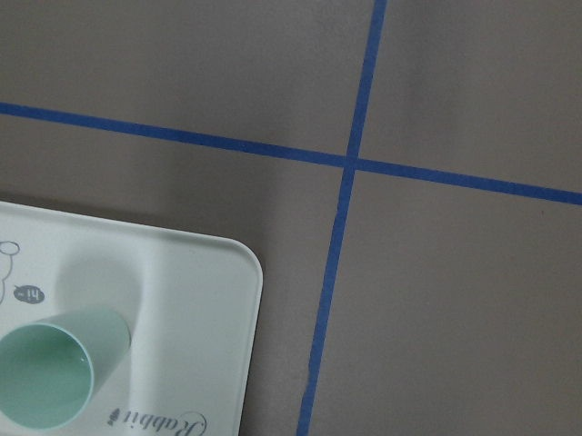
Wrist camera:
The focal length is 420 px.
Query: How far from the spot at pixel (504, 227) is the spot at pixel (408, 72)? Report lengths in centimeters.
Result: Around 15.3 cm, point to point.
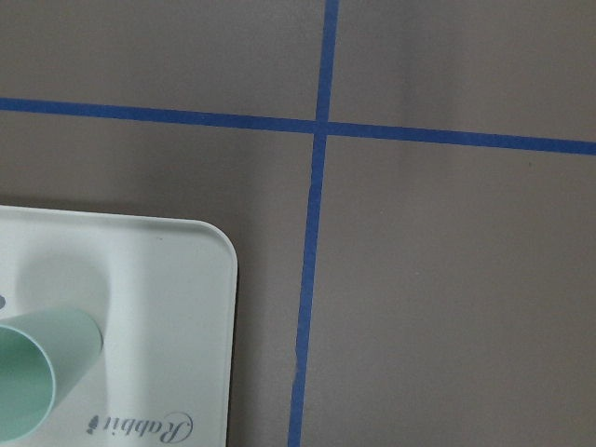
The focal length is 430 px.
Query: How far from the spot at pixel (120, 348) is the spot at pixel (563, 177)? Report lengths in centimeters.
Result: Around 38.0 cm, point to point.
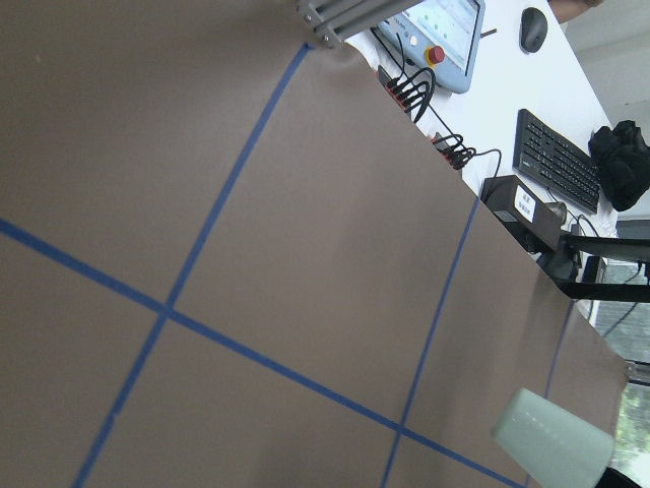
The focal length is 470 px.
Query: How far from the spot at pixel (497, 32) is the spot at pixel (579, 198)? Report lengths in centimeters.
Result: Around 51.8 cm, point to point.
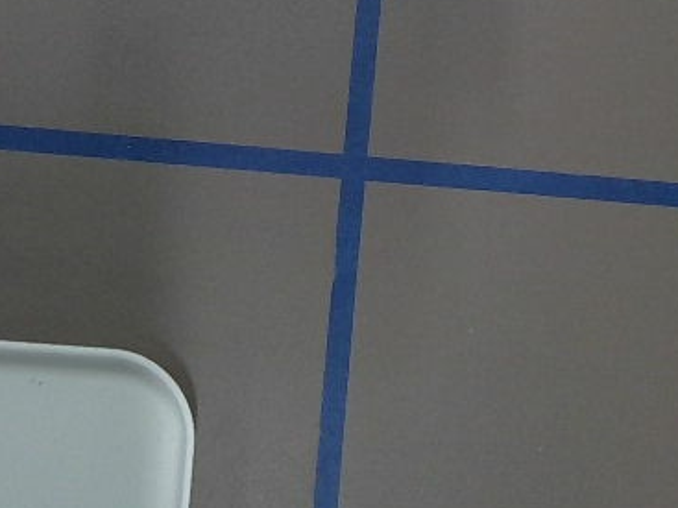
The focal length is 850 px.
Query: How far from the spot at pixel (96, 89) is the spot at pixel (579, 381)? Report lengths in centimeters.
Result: Around 23.3 cm, point to point.
